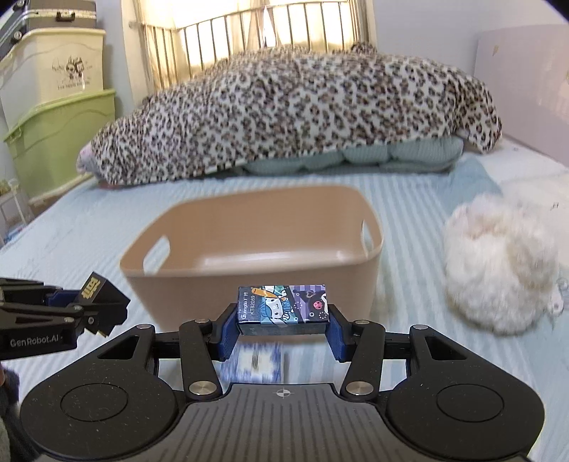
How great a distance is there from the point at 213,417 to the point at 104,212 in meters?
0.865

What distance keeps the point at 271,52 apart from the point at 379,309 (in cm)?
145.4

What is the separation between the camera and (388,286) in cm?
34.3

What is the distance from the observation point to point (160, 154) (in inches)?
30.60

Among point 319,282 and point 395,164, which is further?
point 395,164

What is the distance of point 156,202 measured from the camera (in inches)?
27.53

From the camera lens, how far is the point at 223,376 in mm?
241

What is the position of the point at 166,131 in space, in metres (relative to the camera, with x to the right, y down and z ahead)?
(-0.381, -0.390, 0.757)

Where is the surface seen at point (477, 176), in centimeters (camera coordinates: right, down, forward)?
(51.1, -19.2, 54.2)

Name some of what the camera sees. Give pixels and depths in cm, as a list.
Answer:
- beige bin [256, 249]: 44.2 cm
- cartoon box [283, 305]: 12.1 cm

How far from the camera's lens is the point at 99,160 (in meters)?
0.815

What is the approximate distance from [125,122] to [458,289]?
113.0 cm

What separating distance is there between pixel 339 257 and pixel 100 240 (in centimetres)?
55.9

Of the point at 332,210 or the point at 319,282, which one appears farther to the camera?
the point at 332,210

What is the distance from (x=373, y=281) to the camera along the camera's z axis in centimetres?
24.4

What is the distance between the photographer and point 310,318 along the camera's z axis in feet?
0.379

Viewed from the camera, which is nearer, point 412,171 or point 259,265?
point 259,265

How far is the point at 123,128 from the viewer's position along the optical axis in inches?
31.57
